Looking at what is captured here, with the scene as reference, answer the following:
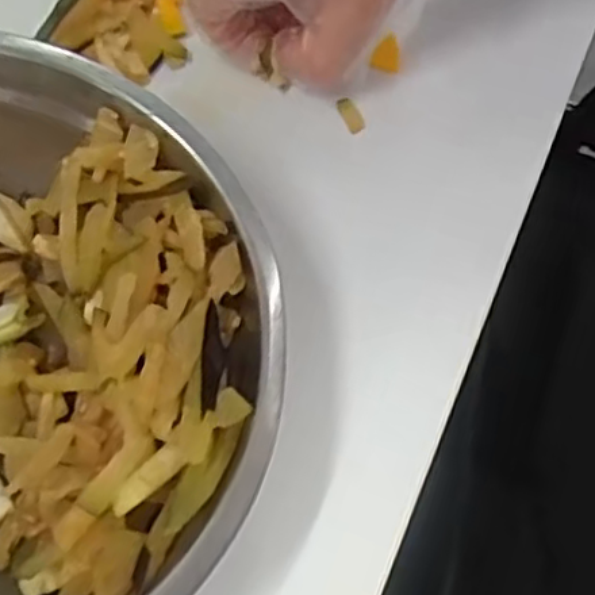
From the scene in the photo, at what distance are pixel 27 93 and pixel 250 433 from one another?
0.453ft

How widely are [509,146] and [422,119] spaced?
0.037 m

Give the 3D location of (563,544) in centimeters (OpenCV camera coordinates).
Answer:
(13.8, 12.8, 44.8)

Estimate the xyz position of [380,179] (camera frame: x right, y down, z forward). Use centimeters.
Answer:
(3.3, -4.7, 32.5)

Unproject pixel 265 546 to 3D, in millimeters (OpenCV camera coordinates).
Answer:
(-10, 79, 265)

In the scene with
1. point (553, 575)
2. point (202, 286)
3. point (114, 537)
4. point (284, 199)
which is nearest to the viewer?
point (114, 537)

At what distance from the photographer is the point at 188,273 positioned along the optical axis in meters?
0.255

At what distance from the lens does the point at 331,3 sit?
0.296 meters

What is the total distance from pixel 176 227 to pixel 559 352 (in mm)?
275

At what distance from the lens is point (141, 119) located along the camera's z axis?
0.273 meters

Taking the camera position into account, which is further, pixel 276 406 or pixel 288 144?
pixel 288 144

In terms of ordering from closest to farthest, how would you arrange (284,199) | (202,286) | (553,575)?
(202,286) < (284,199) < (553,575)

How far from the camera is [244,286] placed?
0.261m

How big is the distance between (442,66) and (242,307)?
155 millimetres

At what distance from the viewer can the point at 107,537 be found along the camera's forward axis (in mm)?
224

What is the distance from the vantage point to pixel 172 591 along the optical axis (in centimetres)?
21.7

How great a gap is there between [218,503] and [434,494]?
24.9cm

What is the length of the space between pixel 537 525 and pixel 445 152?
0.224 m

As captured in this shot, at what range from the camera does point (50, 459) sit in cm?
25.0

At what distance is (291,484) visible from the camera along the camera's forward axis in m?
0.271

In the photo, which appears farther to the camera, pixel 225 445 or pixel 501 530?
pixel 501 530

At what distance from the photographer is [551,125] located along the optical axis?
343 millimetres
